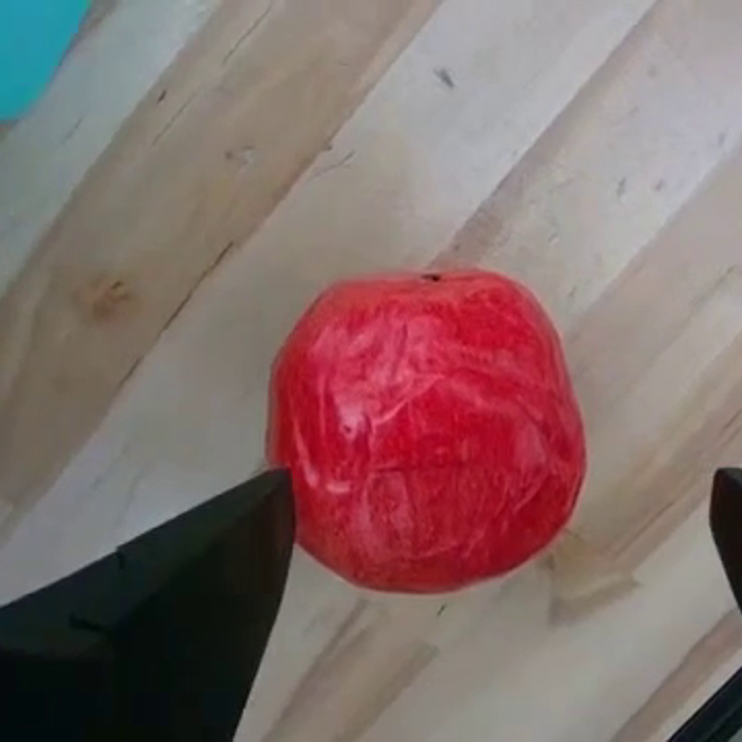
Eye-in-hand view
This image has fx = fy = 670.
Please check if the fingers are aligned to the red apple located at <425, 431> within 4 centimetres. yes
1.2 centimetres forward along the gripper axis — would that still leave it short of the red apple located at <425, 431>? yes
